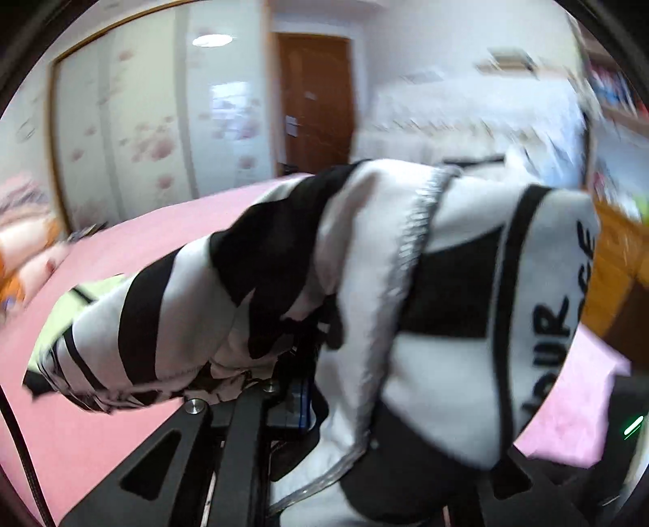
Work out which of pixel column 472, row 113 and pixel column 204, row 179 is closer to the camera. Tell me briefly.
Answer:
Pixel column 472, row 113, I think.
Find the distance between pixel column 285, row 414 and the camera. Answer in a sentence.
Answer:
It's about 0.07 m away.
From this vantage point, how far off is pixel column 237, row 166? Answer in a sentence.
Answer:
It's about 1.74 m away.
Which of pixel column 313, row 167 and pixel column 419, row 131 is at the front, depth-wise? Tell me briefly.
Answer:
Pixel column 419, row 131, by the look of it.
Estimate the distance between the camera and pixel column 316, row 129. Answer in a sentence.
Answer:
The depth is 2.37 m.
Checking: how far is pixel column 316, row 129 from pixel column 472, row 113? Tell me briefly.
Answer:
Estimated: 1.89 m.
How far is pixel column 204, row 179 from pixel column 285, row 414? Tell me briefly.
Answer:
Somewhere around 2.02 m.
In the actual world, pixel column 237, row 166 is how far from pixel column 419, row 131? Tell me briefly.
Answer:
Best guess: 1.35 m.
